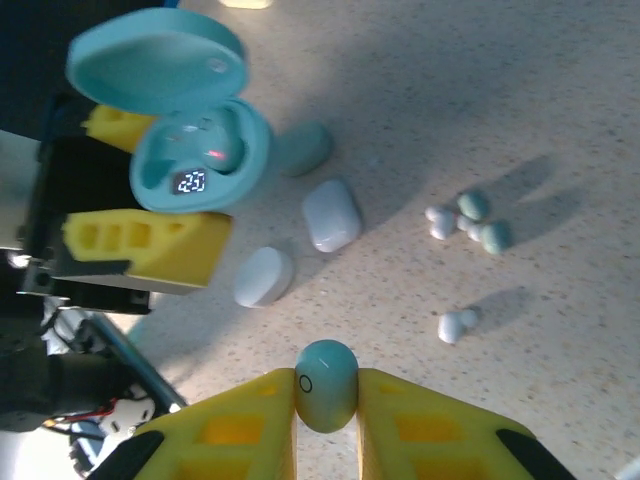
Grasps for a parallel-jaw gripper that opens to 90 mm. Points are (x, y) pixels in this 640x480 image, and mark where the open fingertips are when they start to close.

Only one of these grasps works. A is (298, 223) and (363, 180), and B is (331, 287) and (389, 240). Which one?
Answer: A

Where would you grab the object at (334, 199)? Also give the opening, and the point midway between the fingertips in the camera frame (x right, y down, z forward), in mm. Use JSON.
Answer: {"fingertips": [[306, 235], [367, 200]], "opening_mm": 64, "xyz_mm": [12, -22, 338]}

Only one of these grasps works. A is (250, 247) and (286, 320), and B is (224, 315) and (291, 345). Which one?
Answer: A

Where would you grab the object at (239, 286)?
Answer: [[246, 321], [290, 236]]

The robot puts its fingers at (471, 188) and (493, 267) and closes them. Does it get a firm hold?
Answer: Yes

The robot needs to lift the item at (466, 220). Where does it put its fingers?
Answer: [[406, 237], [536, 215]]

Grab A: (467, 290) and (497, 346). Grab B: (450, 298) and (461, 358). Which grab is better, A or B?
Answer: B

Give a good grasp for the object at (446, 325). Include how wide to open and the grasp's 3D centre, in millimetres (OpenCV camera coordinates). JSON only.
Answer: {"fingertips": [[452, 359], [468, 293]], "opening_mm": 45, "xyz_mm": [94, 56, 264]}

